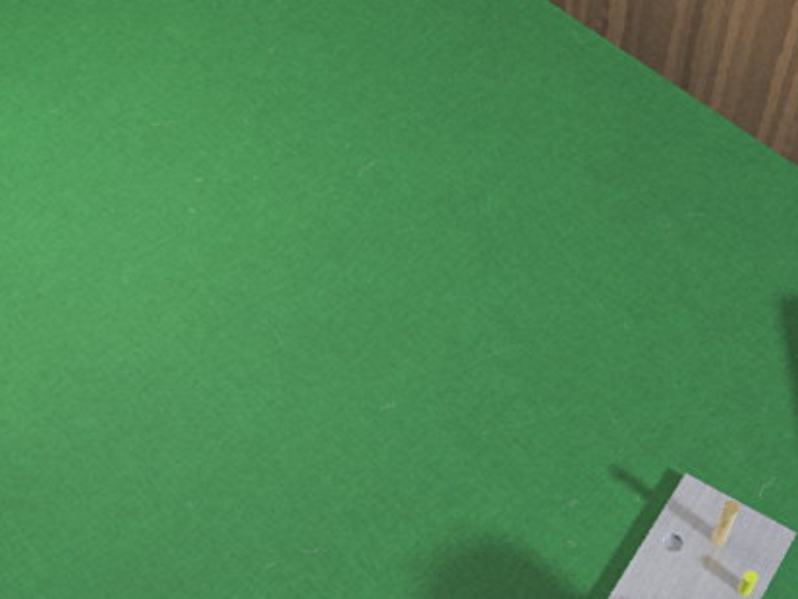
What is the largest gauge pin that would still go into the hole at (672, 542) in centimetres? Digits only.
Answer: 1.1
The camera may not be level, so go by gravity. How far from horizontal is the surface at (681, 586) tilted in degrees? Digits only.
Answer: 0
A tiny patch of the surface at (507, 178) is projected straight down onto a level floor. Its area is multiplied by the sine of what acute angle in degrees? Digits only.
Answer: 90
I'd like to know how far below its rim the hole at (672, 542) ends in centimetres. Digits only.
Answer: 0.4
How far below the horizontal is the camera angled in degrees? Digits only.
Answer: 54
